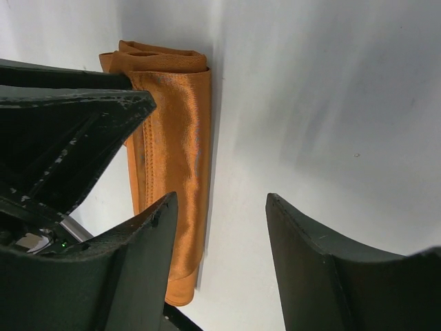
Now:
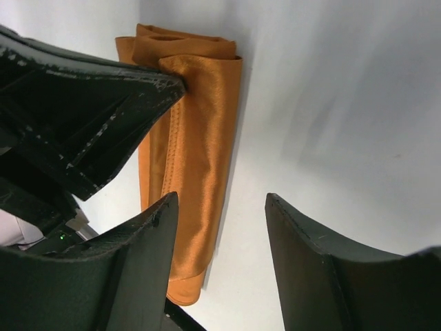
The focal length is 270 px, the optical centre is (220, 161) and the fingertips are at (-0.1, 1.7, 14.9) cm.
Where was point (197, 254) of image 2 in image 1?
[186, 255]
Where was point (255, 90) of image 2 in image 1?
[228, 99]
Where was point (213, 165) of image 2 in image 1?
[194, 170]
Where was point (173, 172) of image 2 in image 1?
[153, 179]
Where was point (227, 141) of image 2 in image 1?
[204, 147]
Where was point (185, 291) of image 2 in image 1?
[177, 291]
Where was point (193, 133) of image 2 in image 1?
[172, 141]
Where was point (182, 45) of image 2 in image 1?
[156, 60]
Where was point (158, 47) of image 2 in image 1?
[134, 62]
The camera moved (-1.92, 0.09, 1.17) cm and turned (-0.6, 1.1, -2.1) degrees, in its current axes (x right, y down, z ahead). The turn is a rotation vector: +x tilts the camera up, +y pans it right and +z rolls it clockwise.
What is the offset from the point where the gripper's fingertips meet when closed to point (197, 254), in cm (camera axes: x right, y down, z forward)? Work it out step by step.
In image 1: (186, 255)
Lens distortion: small
Without the rotation = (186, 255) rotated by (0.6, -1.1, 2.1) degrees = (177, 251)
Shift in x = 177 - 197 = -20 px
Pixels from centre = 177 - 220 = -43 px
Depth = (focal length × move right - pixels from centre × move ahead) / shift = (270 × (-1.92) - (-43) × 1.17) / (-20) = (-518.4 - (-50.31)) / (-20) = -468.09 / (-20) = 23.4 cm
Right of the camera = (x - centre x) × depth / focal length = (197 - 220) × 23.4 / 270 = -2.0 cm
Down from the camera = (y - centre y) × depth / focal length = (254 - 161) × 23.4 / 270 = 8.1 cm
From the fingertips = (right, down, depth) - fingertips = (-2.0, 8.1, 23.4) - (-0.1, 1.7, 14.9) = (-1.9, 6.4, 8.5) cm
Between the fingers? no
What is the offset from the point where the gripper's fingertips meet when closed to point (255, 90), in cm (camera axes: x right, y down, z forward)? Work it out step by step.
In image 1: (228, 99)
Lens distortion: small
Without the rotation = (228, 99) rotated by (0.6, -1.1, 2.1) degrees = (225, 96)
Shift in x = 225 - 255 = -30 px
Pixels from centre = 225 - 220 = 5 px
Depth = (focal length × move right - pixels from centre × move ahead) / shift = (270 × (-1.92) - 5 × 1.17) / (-30) = (-518.4 - 5.85) / (-30) = -524.25 / (-30) = 17.5 cm
Right of the camera = (x - centre x) × depth / focal length = (255 - 220) × 17.5 / 270 = 2.3 cm
Down from the camera = (y - centre y) × depth / focal length = (90 - 161) × 17.5 / 270 = -4.6 cm
From the fingertips = (right, down, depth) - fingertips = (2.3, -4.6, 17.5) - (-0.1, 1.7, 14.9) = (2.4, -6.3, 2.6) cm
Between the fingers? no
